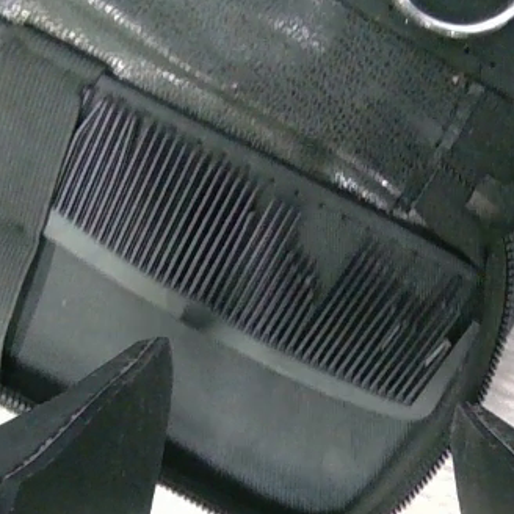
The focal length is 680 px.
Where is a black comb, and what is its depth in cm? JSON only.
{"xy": [353, 298], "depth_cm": 14.6}
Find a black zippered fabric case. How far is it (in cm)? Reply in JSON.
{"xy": [33, 165], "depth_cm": 14.2}
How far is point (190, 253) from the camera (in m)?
0.146
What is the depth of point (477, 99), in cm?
12.7
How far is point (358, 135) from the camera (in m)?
0.130
